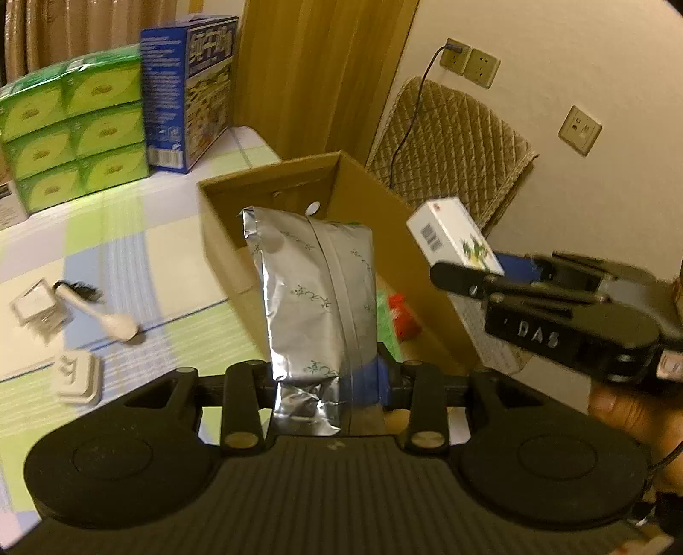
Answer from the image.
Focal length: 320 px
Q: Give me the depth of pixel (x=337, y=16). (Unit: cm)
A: 59.3
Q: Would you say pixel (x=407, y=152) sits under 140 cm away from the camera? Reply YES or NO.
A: YES
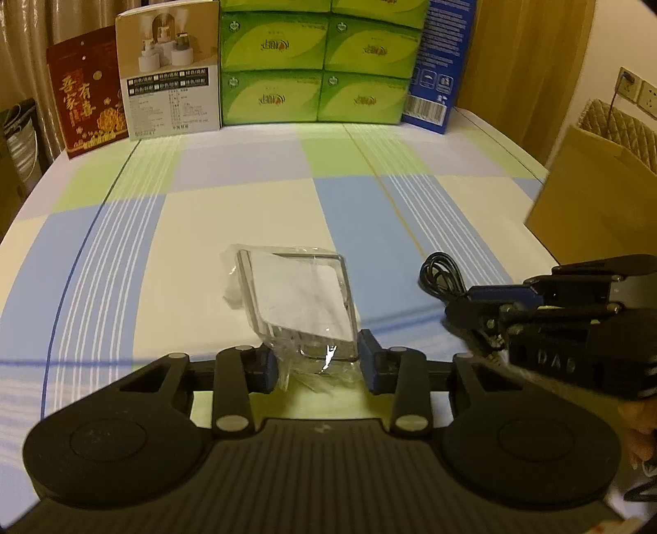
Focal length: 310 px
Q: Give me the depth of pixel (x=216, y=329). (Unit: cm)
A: 17.7
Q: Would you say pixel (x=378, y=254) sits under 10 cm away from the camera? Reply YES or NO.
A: NO
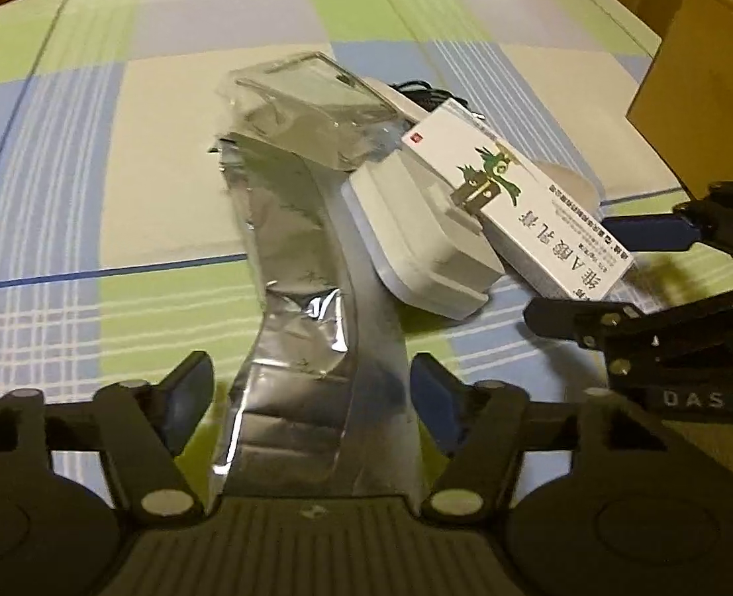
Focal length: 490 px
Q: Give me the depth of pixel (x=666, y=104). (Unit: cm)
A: 29.9
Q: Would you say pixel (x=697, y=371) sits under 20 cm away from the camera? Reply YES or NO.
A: YES
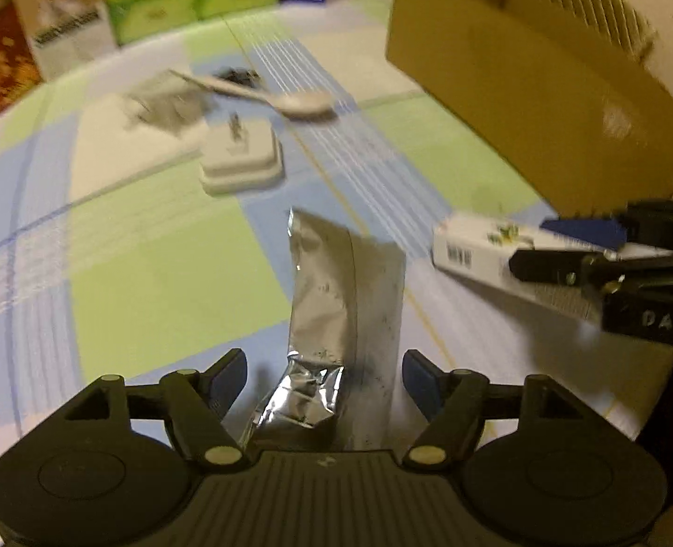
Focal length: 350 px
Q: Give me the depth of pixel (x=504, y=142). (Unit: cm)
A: 28.4
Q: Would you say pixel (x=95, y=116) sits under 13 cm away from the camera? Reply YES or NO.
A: NO
